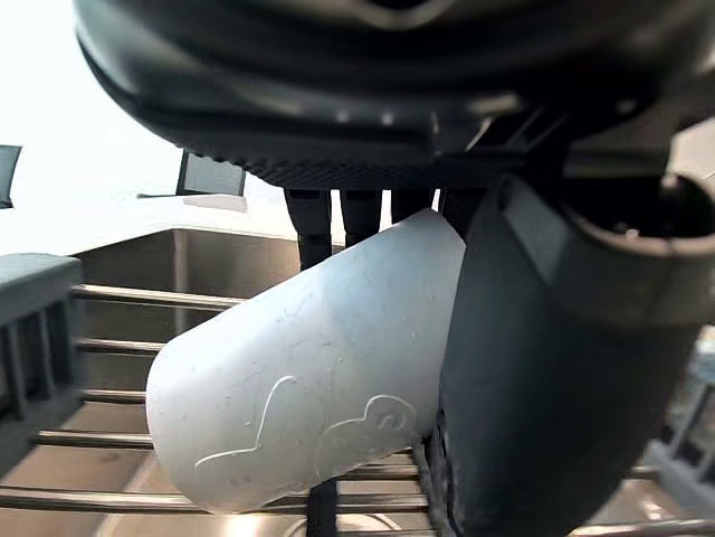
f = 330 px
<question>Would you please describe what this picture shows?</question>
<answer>A black robotic hand is holding a white object with raised outline designs above a metal rack over a sink.</answer>
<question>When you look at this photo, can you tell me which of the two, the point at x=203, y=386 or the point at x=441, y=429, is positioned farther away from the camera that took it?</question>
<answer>the point at x=203, y=386</answer>
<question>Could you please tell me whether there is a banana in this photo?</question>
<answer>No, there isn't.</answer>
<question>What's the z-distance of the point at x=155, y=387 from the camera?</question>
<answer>10.2 centimetres</answer>
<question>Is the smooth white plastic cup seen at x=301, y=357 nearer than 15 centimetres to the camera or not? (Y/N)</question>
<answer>Y</answer>
